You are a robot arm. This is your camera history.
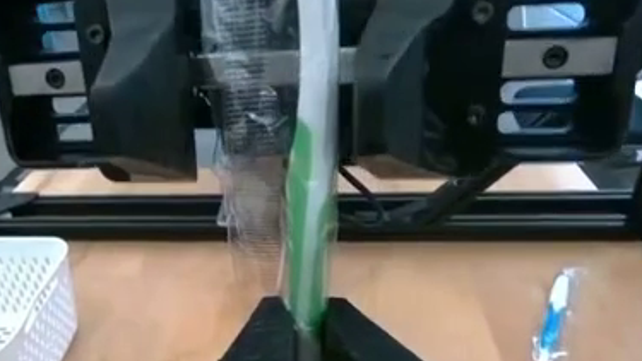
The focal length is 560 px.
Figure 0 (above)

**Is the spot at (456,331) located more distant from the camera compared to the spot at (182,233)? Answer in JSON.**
{"value": false}

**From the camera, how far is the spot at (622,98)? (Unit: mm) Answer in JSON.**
{"value_mm": 159}

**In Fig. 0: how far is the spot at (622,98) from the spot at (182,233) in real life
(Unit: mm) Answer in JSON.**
{"value_mm": 500}

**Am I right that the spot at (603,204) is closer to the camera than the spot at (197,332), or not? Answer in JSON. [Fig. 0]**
{"value": false}

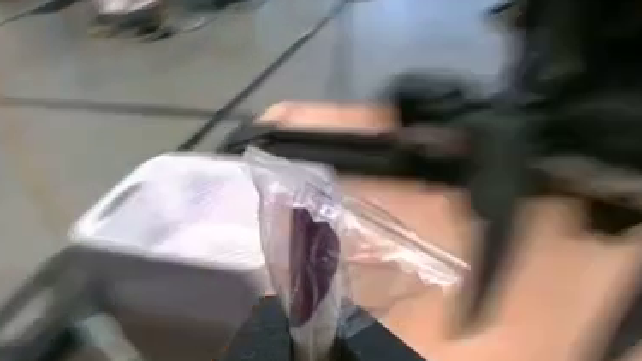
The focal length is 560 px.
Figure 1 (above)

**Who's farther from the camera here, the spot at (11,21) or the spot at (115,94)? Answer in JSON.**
{"value": "spot at (11,21)"}

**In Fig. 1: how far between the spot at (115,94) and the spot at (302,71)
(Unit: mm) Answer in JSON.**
{"value_mm": 1161}

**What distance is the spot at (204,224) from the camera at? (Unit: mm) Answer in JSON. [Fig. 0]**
{"value_mm": 593}

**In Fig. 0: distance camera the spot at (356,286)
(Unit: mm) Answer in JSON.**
{"value_mm": 530}

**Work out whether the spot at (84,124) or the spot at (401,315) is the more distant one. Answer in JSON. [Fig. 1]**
{"value": "spot at (84,124)"}

